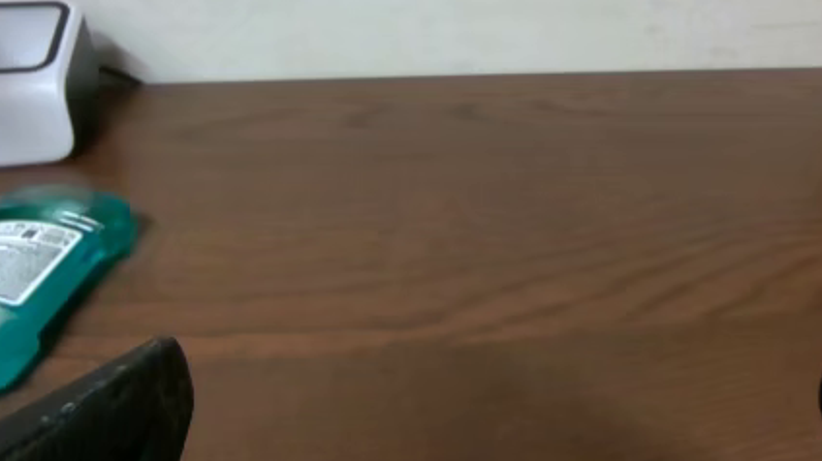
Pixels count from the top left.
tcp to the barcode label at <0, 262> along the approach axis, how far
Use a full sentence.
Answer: In the pointing direction, the distance still to close between the jaws and the barcode label at <0, 262> is 18.3 cm.
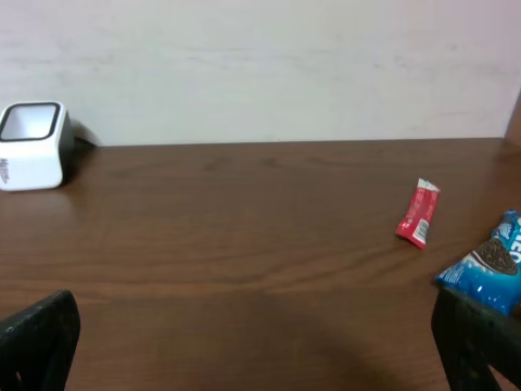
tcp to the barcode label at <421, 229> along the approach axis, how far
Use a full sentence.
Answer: In the pointing direction, the distance still to close between the jaws and the barcode label at <421, 229> is 27.6 cm.
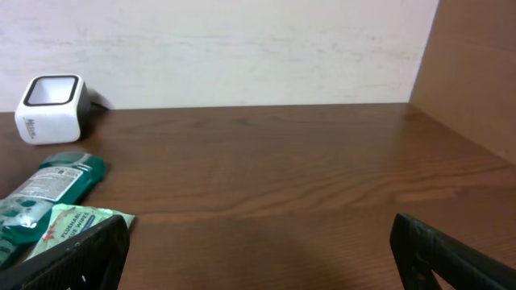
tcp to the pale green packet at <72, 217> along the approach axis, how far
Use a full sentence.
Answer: In the pointing direction, the distance still to close between the jaws and the pale green packet at <72, 217> is 14.0 cm.
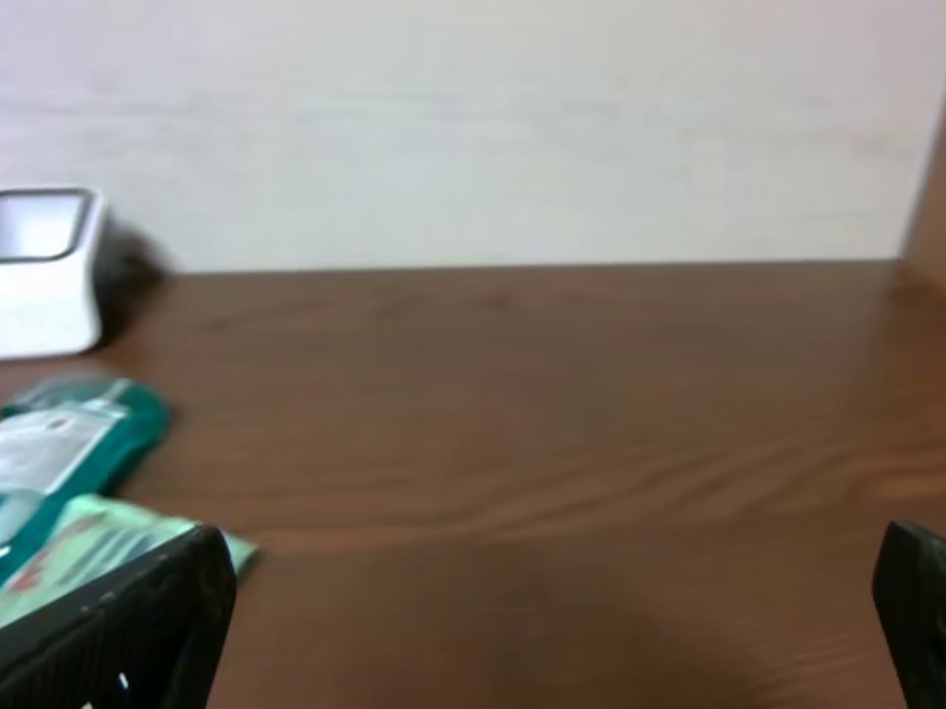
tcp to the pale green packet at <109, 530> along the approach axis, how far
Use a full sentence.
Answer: In the pointing direction, the distance still to close between the jaws and the pale green packet at <109, 530> is 14.3 cm.
